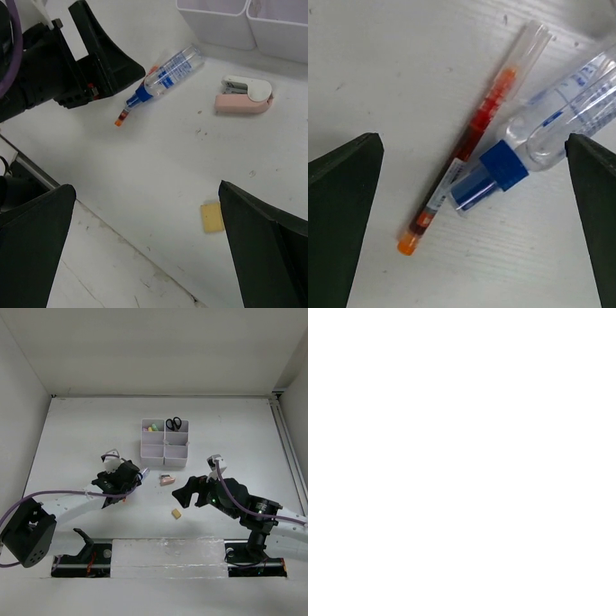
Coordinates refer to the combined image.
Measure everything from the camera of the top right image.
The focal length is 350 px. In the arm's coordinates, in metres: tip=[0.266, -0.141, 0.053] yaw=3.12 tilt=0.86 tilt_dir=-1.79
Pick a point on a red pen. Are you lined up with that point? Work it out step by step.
Red pen: at (477, 125)
Spot straight below the gripper: (459, 128)
Gap right in the image ≈ 0.009 m
Gap up in the image ≈ 0.002 m
Image right, in the arm's axes = (cos(yaw), sin(yaw)) = (cos(3.12), sin(3.12)) = (-1.000, 0.022)
Image up, in the arm's axes = (-sin(yaw), cos(yaw)) = (-0.022, -1.000)
Move = gap right · image right + gap up · image up = 0.009 · (-1.000, 0.022) + 0.002 · (-0.022, -1.000) = (-0.009, -0.002) m
Target = tip + move = (0.266, -0.141) + (-0.009, -0.002) = (0.257, -0.143) m
Length of the move = √((-0.009)² + (-0.002)²) = 0.009 m
Lined up (within 0.02 m)? 0.009 < 0.02, so yes
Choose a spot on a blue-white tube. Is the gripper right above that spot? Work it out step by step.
Blue-white tube: at (584, 107)
Spot straight below the gripper: (459, 128)
Gap right in the image ≈ 0.065 m
Gap up in the image ≈ 0.010 m
Image right, in the arm's axes = (cos(yaw), sin(yaw)) = (cos(3.12), sin(3.12)) = (-1.000, 0.022)
Image up, in the arm's axes = (-sin(yaw), cos(yaw)) = (-0.022, -1.000)
Move = gap right · image right + gap up · image up = 0.065 · (-1.000, 0.022) + 0.010 · (-0.022, -1.000) = (-0.065, -0.009) m
Target = tip + move = (0.266, -0.141) + (-0.065, -0.009) = (0.201, -0.150) m
Length of the move = √((-0.065)² + (-0.009)²) = 0.066 m
Lined up (within 0.02 m)? 0.066 ≥ 0.02, so no
